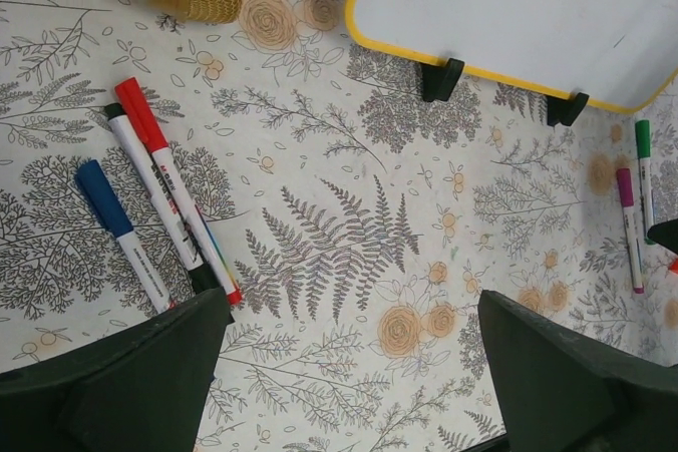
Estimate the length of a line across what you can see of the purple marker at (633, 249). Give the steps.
Physical size ≈ 14.3 cm
Edges: (622, 168), (640, 293)
Size in pixels = √((640 − 622)² + (293 − 168)²) = 126 px
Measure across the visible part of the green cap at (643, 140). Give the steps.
Physical size ≈ 4.1 cm
Edges: (641, 120), (645, 157)
Size in pixels = √((645 − 641)² + (157 − 120)²) = 37 px
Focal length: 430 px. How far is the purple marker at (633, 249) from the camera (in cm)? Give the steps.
Distance from the camera = focal length × physical size / size in pixels = 430 × 14.3 / 126 = 48.8 cm
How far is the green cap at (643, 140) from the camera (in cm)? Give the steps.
Distance from the camera = focal length × physical size / size in pixels = 430 × 4.1 / 37 = 47.6 cm
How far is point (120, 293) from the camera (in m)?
0.24
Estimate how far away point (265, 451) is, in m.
0.28
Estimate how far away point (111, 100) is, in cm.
23.8
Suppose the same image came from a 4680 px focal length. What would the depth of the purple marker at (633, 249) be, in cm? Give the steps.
Distance from the camera = focal length × physical size / size in pixels = 4680 × 14.3 / 126 = 531.1 cm
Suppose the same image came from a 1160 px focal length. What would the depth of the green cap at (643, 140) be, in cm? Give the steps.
Distance from the camera = focal length × physical size / size in pixels = 1160 × 4.1 / 37 = 128.5 cm
